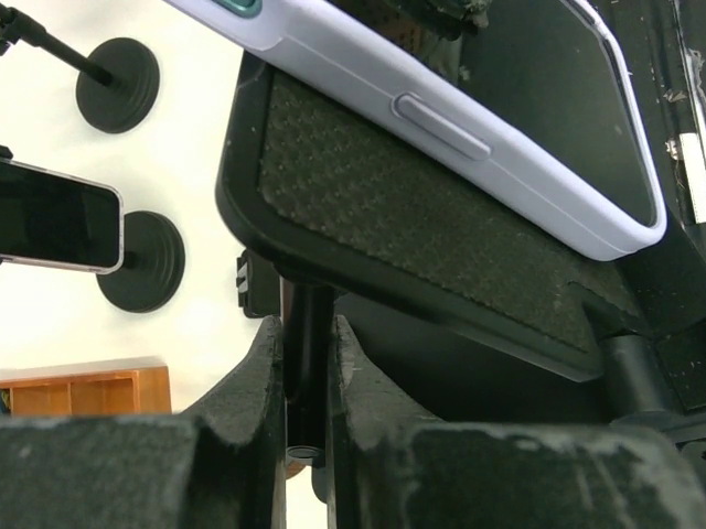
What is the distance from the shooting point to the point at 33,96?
1.911 feet

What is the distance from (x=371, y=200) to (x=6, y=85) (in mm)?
738

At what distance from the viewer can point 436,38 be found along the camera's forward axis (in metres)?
0.081

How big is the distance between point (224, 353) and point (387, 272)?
43.2 centimetres

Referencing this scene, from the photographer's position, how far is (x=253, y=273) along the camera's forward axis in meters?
0.362

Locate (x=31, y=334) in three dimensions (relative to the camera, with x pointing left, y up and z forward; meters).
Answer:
(0.392, -0.085, 0.548)

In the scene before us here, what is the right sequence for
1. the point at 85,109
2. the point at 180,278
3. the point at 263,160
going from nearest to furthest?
the point at 263,160 → the point at 180,278 → the point at 85,109

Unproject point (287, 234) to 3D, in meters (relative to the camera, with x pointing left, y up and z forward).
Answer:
(0.009, 0.004, 0.065)

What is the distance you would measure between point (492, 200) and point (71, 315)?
0.571 m

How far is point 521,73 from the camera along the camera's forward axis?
94 mm

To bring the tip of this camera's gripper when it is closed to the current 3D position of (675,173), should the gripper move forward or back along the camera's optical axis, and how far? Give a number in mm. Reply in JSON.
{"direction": "forward", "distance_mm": 233}

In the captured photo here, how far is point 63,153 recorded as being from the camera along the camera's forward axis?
0.559 metres

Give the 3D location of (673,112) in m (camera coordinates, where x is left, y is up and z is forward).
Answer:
(-0.245, 0.117, 0.385)

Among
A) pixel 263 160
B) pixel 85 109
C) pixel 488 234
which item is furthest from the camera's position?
pixel 85 109

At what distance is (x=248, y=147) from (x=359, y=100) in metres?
0.021

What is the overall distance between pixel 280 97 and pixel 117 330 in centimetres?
51.7

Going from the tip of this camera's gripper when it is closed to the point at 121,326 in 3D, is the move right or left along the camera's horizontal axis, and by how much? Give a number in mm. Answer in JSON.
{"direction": "left", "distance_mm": 244}

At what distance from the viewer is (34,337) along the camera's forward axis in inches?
21.48

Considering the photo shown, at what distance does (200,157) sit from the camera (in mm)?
503

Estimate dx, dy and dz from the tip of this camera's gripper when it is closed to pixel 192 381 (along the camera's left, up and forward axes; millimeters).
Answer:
(152, -102, 331)

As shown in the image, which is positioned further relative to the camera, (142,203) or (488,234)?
(142,203)

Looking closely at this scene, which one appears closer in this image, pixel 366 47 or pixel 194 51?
pixel 366 47

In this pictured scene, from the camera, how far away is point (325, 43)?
0.229 ft

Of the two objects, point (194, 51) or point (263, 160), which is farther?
point (194, 51)

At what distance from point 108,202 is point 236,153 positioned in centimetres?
36.7

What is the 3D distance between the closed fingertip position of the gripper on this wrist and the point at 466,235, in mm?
76

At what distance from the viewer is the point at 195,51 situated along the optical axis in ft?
1.697
